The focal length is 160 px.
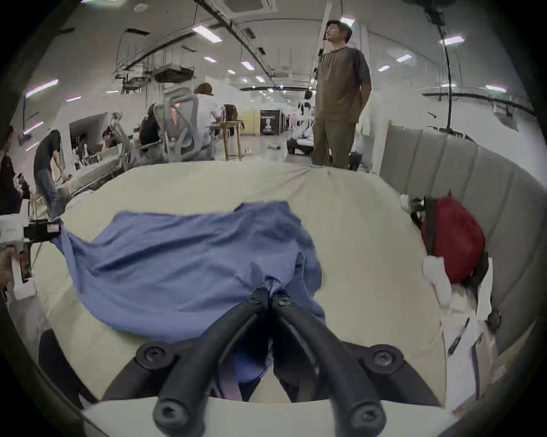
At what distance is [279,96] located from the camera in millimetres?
5411

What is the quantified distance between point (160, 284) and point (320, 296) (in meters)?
0.295

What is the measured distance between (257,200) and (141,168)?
4.163 feet

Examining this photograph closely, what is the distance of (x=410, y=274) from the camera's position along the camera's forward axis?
0.268 metres

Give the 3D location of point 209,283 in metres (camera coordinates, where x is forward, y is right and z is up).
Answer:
(0.261, -0.115, -0.117)

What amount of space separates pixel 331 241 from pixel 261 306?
0.316 m

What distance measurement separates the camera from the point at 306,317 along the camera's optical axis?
7.3 centimetres

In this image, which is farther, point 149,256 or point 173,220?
point 173,220

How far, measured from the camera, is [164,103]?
934 mm

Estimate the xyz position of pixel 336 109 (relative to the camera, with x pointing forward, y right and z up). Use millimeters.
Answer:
(916, 441, 768)

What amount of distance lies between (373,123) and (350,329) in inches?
122.16

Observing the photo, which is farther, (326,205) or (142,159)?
(142,159)

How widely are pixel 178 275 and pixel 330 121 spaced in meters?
1.244

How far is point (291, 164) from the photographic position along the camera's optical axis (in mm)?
939

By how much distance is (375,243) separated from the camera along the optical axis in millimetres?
361

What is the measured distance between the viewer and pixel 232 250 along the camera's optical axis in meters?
0.333

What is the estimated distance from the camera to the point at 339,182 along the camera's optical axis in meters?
0.705

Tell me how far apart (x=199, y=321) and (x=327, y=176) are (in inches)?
31.28

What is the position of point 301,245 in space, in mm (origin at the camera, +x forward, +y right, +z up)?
(345, 60, -59)

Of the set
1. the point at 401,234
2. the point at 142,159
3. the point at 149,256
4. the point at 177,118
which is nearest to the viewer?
the point at 149,256

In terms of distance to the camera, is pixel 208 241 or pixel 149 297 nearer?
pixel 149 297

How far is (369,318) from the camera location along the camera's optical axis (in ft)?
0.673

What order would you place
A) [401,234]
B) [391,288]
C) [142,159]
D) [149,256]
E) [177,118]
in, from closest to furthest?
[391,288]
[149,256]
[401,234]
[177,118]
[142,159]
